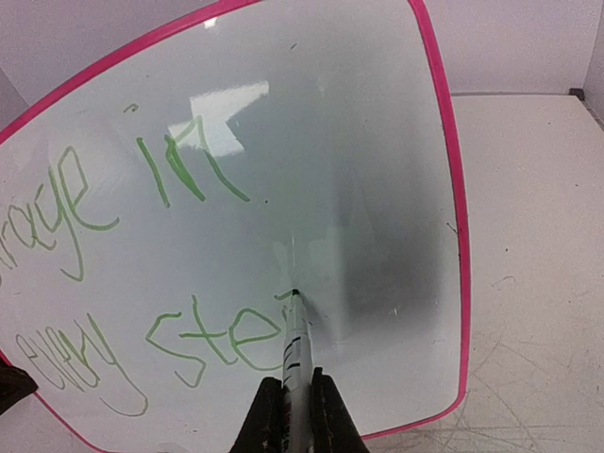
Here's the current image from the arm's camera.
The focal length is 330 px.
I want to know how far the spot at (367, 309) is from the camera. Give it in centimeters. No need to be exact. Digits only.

16

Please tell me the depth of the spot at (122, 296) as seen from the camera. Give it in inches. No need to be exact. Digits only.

6

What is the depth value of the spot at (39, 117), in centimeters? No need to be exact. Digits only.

12

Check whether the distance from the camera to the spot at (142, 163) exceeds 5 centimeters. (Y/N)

Y

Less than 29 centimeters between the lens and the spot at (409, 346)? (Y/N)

Y

